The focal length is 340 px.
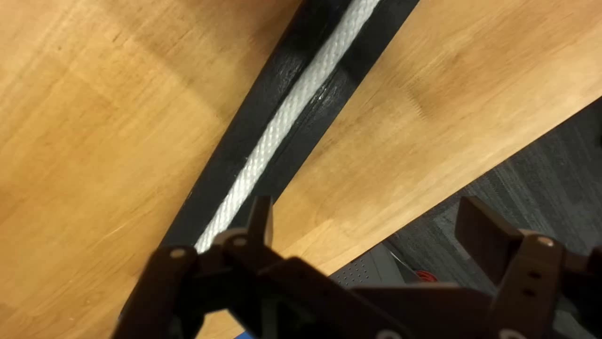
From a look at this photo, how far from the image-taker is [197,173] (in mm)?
350

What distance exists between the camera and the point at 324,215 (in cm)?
38.9

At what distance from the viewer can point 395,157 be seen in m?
0.361

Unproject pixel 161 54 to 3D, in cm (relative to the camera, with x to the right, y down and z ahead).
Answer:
(-12.1, -9.9, 29.4)

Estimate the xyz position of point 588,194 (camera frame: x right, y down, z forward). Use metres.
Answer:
(1.168, 0.096, 1.415)

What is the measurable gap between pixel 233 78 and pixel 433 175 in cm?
23.3

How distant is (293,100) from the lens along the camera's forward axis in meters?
0.263

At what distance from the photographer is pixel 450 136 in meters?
0.355

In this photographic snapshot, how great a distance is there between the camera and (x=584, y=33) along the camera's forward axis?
0.316 meters

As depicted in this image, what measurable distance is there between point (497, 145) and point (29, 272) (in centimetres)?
53.3

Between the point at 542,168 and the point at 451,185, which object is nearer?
the point at 451,185

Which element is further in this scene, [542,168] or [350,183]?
[542,168]

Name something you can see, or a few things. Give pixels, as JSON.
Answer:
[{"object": "rope", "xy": [283, 120]}]

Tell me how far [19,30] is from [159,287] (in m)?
0.299

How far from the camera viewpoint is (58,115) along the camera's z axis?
0.310 meters

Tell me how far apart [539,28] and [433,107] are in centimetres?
11.0

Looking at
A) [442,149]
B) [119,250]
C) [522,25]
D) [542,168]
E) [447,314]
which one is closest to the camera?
[447,314]

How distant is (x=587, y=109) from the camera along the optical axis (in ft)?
4.011
